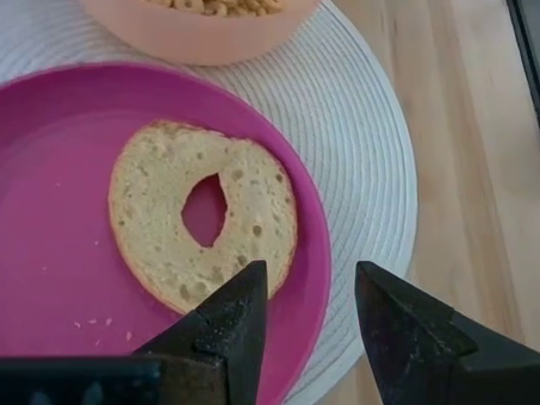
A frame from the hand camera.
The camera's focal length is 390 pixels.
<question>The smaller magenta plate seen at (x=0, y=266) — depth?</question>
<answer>17.4 centimeters</answer>
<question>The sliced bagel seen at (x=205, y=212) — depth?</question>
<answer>20.3 centimeters</answer>
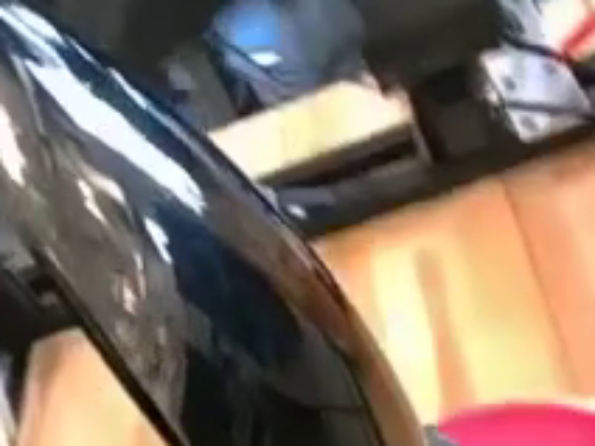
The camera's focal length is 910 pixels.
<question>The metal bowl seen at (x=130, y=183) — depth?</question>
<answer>8.0 centimeters</answer>
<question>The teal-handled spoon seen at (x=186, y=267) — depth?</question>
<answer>7.8 centimeters</answer>
